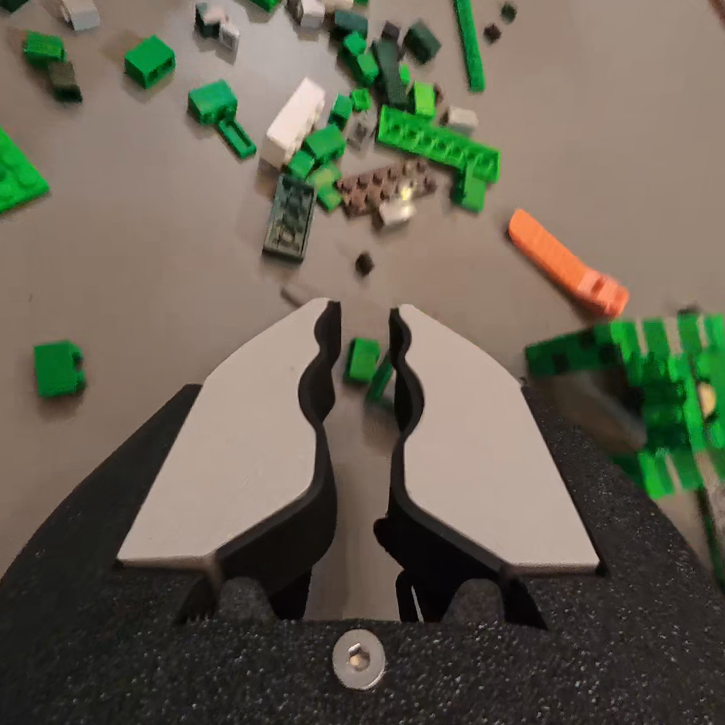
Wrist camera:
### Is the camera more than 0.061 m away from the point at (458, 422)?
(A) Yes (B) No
(A) Yes

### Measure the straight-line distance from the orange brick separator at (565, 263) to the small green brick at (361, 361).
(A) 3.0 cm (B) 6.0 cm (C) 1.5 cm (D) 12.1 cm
(D) 12.1 cm

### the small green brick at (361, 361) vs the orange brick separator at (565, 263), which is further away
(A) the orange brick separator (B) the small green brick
(A) the orange brick separator

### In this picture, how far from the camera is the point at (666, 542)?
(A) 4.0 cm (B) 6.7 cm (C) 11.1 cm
(B) 6.7 cm

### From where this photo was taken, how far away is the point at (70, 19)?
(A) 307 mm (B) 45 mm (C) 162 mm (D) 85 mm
(C) 162 mm

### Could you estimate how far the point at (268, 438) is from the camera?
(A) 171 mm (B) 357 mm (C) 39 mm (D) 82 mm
(D) 82 mm

